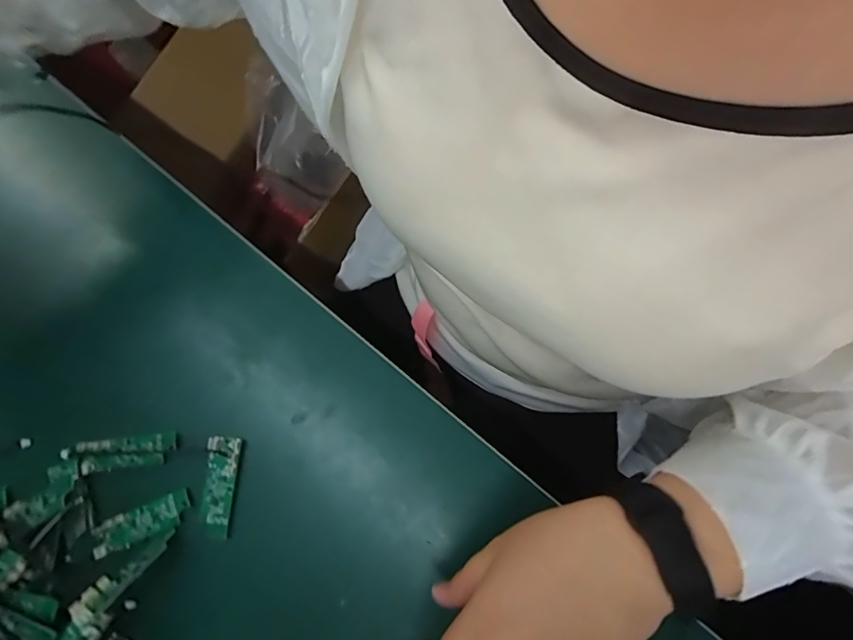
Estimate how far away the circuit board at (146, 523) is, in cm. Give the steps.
Edge pixels: (96, 542), (190, 503)
Actual size ≈ 7.4 cm
Apparent size = √((190 - 96)² + (542 - 503)²) = 102 px
Focal length ≈ 460 px
Depth = focal length · actual size / apparent size = 460 · 7.4 / 102 = 33.4 cm
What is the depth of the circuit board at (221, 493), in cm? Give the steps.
Edge pixels: (227, 436), (210, 535)
Actual size ≈ 7.4 cm
Apparent size = √((227 - 210)² + (535 - 436)²) = 100 px
Depth = focal length · actual size / apparent size = 460 · 7.4 / 100 = 34.0 cm
